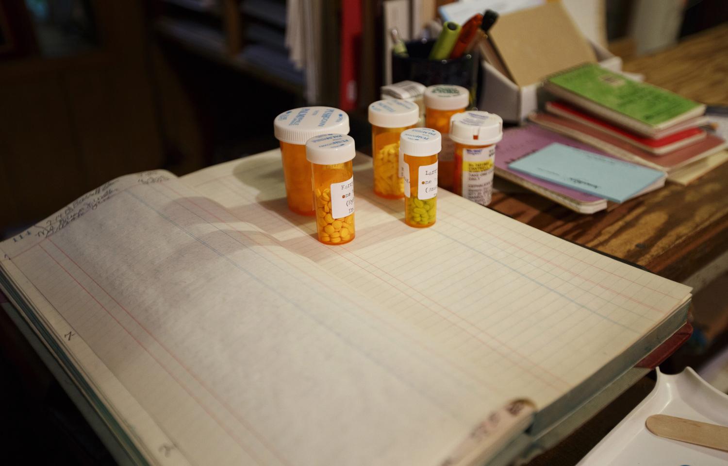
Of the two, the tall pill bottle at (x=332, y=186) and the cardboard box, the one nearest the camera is the tall pill bottle.
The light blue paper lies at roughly 60.7 centimeters from the camera.
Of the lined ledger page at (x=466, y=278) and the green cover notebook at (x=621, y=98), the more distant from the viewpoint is the green cover notebook.
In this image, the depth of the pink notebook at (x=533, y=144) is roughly 65.8 centimeters.
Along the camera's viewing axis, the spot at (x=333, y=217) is 51.4 centimeters out.
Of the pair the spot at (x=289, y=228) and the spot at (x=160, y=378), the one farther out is the spot at (x=289, y=228).
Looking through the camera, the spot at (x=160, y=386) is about 41.8 centimeters away.
